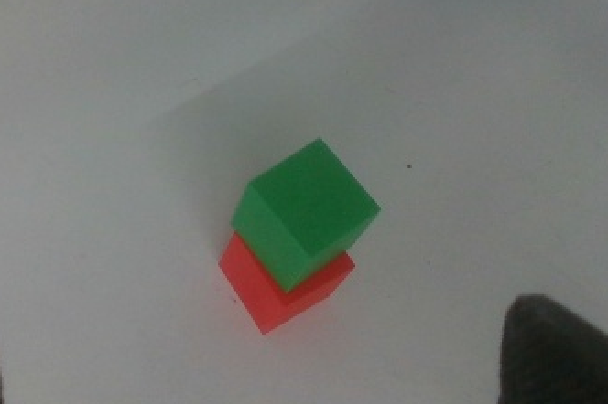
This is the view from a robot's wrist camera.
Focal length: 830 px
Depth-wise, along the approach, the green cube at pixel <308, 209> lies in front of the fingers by 26 cm.
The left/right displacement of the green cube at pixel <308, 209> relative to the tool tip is 3 cm right.
